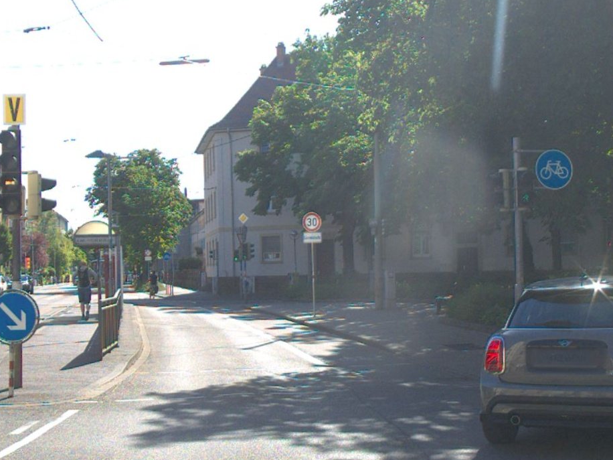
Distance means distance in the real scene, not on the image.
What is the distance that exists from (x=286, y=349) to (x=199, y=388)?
736 cm

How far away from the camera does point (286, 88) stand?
211 ft

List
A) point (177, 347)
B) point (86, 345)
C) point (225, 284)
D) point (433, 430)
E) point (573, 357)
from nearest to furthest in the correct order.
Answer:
point (573, 357), point (433, 430), point (86, 345), point (177, 347), point (225, 284)

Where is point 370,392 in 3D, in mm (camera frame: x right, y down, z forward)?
(812, 1970, 13800)

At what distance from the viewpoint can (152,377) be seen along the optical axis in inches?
615

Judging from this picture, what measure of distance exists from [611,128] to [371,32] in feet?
17.1

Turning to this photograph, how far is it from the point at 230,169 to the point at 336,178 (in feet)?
70.4

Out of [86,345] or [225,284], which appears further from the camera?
[225,284]

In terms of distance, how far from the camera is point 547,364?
9.07m

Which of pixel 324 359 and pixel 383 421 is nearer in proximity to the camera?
pixel 383 421

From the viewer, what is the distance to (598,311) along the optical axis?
8943 millimetres

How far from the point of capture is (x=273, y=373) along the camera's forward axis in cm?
1680

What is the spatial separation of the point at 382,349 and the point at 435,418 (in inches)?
416

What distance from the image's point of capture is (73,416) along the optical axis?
37.9ft

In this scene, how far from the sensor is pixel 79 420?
442 inches

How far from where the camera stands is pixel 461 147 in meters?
23.6

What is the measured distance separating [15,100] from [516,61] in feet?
34.3

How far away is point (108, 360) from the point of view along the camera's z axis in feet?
58.6

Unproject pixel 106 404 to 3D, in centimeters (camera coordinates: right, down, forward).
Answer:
(-235, 196, 1259)

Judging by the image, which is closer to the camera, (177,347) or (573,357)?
(573,357)

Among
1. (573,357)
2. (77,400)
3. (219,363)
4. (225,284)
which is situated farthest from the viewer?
(225,284)

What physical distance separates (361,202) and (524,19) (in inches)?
1127

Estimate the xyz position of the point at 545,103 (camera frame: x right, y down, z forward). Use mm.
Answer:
(4747, -2394, 21843)
